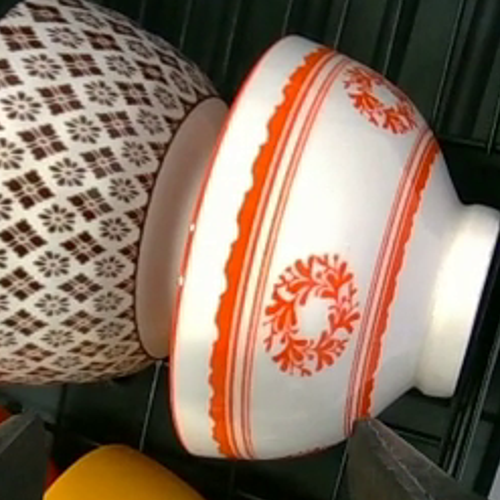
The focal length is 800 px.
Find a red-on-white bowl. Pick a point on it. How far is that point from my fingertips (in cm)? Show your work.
Where the fingertips would meet: pixel (192, 435), depth ≈ 14.9 cm
Red-on-white bowl: pixel (337, 260), depth ≈ 16.8 cm
Ahead = object depth − fingertip depth = 16.8 − 14.9 = 1.9 cm
Right of the fingertips ≈ 3.0 cm
Down from the fingertips ≈ -3.4 cm
Distance = √(ahead² + right² + down²) = √(1.9² + 3.0² + (-3.4)²) = 4.9 cm
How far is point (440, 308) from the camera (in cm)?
18.4
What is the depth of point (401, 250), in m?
0.17
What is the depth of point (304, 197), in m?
0.17
